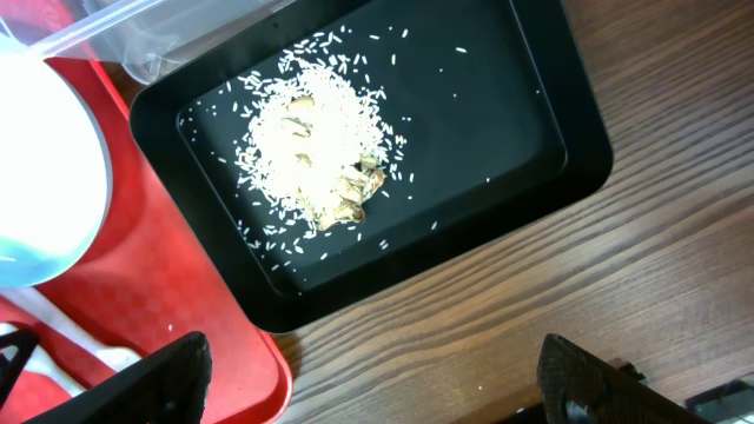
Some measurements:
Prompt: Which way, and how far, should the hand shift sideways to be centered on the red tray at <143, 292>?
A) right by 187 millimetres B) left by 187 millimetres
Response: B) left by 187 millimetres

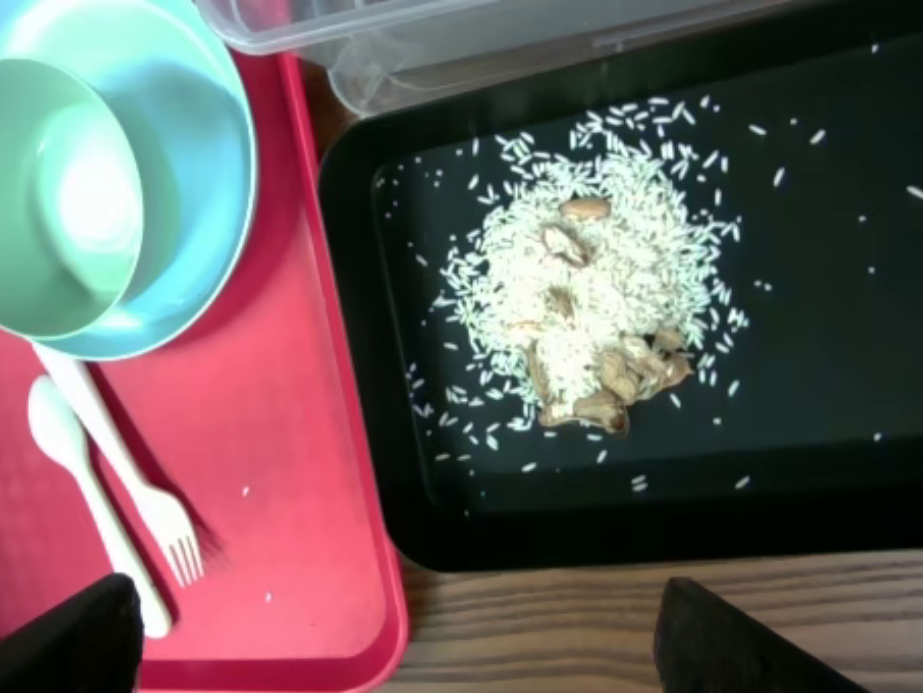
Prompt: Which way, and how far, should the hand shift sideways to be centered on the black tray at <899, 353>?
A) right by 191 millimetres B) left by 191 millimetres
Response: A) right by 191 millimetres

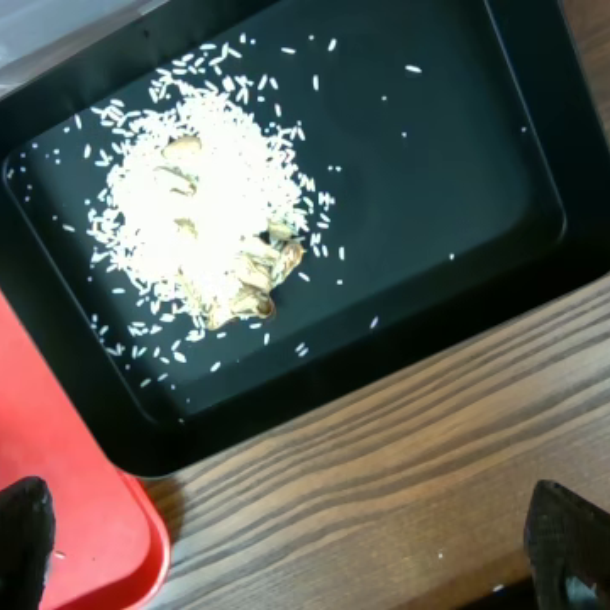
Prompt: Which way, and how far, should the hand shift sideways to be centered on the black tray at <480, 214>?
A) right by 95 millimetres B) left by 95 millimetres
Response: A) right by 95 millimetres

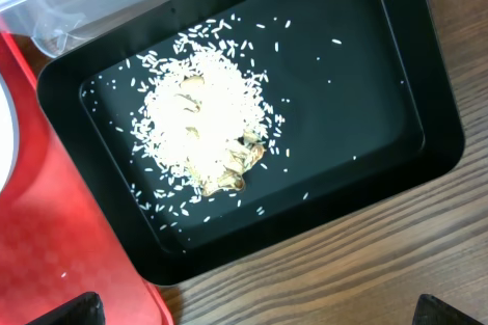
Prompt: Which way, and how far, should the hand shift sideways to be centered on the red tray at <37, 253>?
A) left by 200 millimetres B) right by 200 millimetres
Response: A) left by 200 millimetres

